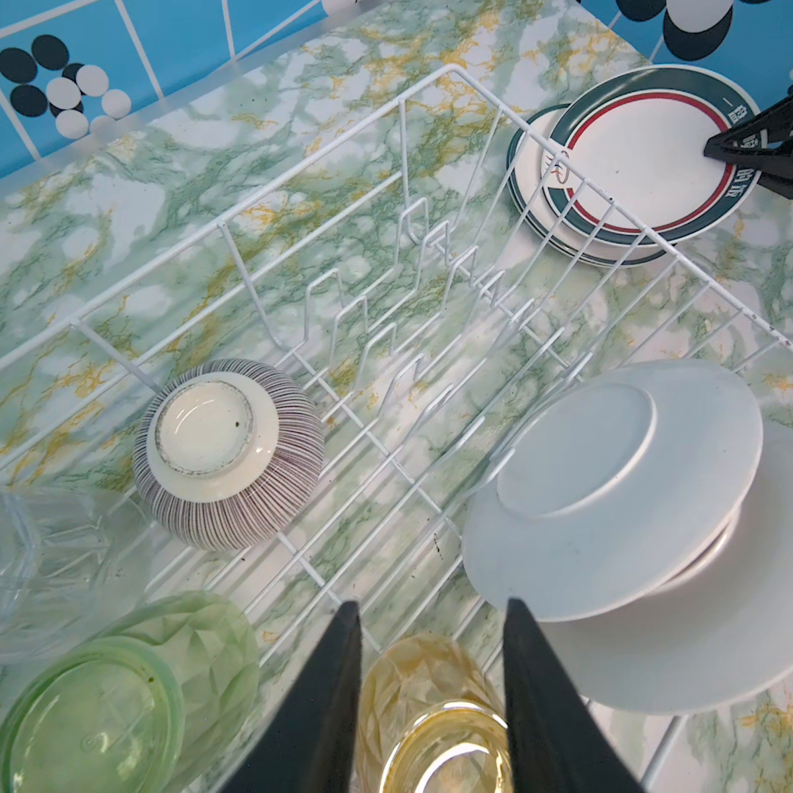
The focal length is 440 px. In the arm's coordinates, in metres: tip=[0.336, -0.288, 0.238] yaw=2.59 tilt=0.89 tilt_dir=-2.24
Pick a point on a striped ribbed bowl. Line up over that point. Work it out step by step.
Striped ribbed bowl: at (232, 521)
Where the gripper would land: (381, 593)
Gap right in the picture ≈ -0.086 m
Gap up in the picture ≈ 0.036 m
Picture right, in the arm's axes = (cos(yaw), sin(yaw)) = (cos(2.59), sin(2.59)) = (-0.852, 0.524)
Picture up, in the arm's axes = (-sin(yaw), cos(yaw)) = (-0.524, -0.852)
Move = gap right * picture right + gap up * picture up = -0.086 * (-0.852, 0.524) + 0.036 * (-0.524, -0.852) = (0.054, -0.076) m
New position = tip + move = (0.336, -0.288) + (0.054, -0.076) = (0.390, -0.364) m
Distance to move = sqrt(0.054^2 + (-0.076)^2) = 0.093 m
Lined up before the move (within 0.02 m)? 0.093 >= 0.02, so no
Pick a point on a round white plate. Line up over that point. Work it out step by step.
Round white plate: at (700, 645)
Where the gripper would land: (381, 593)
Gap right in the picture ≈ 0.127 m
Gap up in the picture ≈ -0.018 m
Picture right, in the arm's axes = (cos(yaw), sin(yaw)) = (cos(2.59), sin(2.59)) = (-0.852, 0.524)
Picture up, in the arm's axes = (-sin(yaw), cos(yaw)) = (-0.524, -0.852)
Move = gap right * picture right + gap up * picture up = 0.127 * (-0.852, 0.524) + (-0.018) * (-0.524, -0.852) = (-0.099, 0.082) m
New position = tip + move = (0.336, -0.288) + (-0.099, 0.082) = (0.237, -0.206) m
Distance to move = sqrt((-0.099)^2 + 0.082^2) = 0.129 m
Lined up before the move (within 0.02 m)? 0.129 >= 0.02, so no
